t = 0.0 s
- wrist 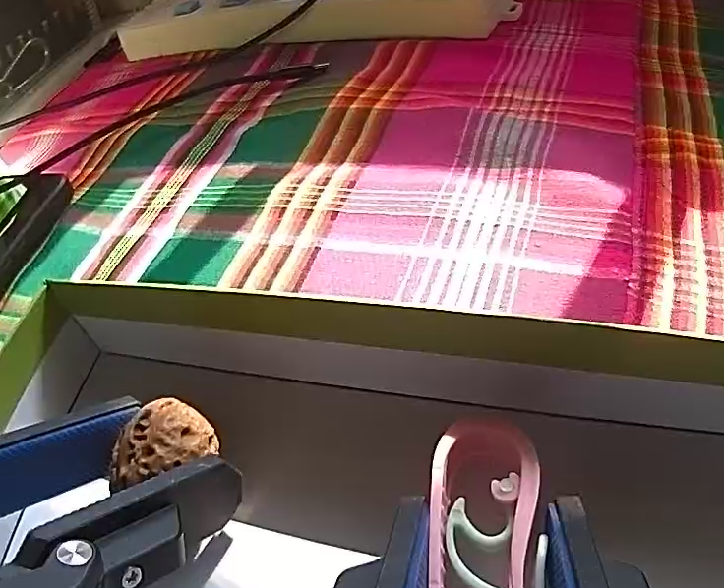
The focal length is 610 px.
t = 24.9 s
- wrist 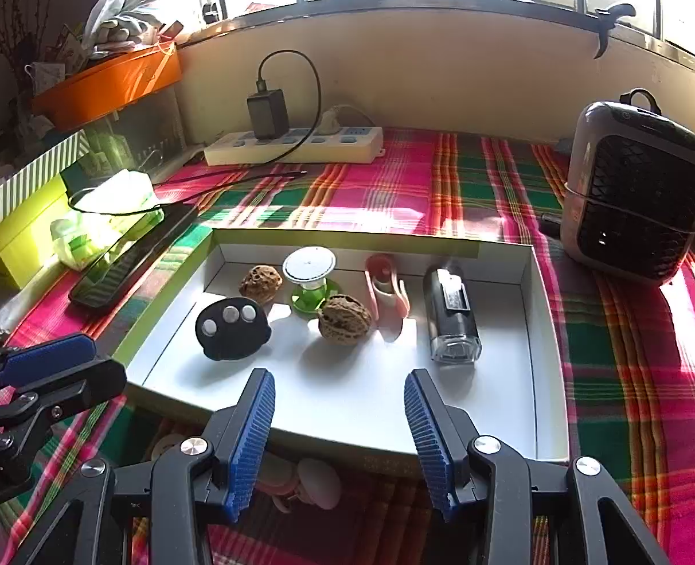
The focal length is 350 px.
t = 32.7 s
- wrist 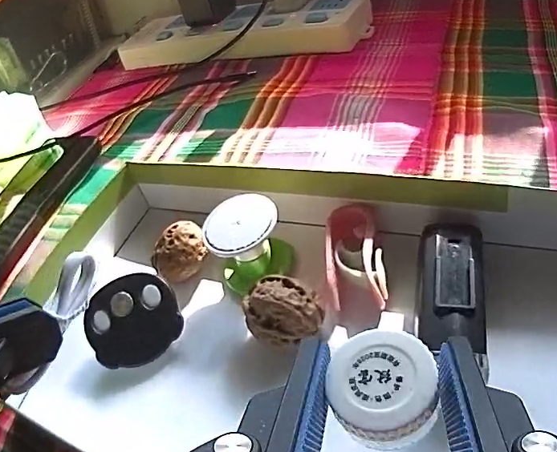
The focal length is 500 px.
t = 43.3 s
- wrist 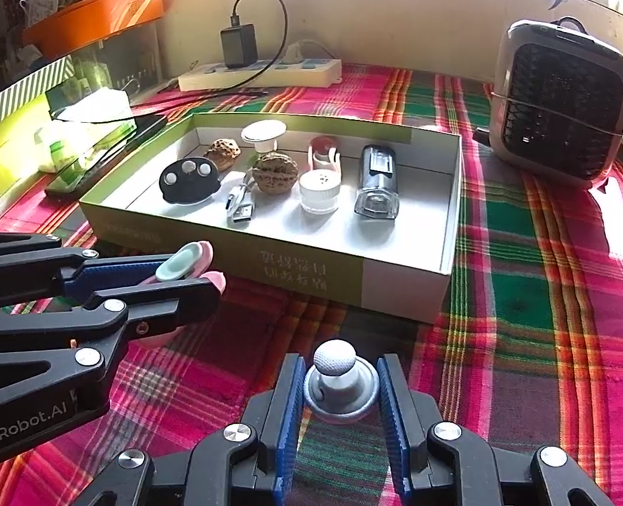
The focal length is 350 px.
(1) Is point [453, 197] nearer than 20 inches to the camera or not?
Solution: yes
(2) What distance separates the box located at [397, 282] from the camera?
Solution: about 5.9 inches
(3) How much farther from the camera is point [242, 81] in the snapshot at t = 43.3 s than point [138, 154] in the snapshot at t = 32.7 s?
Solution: 4.7 inches
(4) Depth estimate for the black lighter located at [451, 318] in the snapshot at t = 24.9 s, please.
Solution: about 7.5 inches
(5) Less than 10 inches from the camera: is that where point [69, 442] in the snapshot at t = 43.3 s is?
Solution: yes
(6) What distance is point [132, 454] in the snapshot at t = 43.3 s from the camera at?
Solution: about 2.6 inches
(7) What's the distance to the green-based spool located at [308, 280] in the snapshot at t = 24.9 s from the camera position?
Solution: about 8.3 inches
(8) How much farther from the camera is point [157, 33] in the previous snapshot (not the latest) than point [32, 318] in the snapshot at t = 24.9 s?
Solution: 8.1 inches
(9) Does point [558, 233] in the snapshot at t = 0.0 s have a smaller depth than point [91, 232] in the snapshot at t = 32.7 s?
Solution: yes
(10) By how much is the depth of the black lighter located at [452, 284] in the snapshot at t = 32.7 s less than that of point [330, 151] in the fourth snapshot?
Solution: 3.4 inches
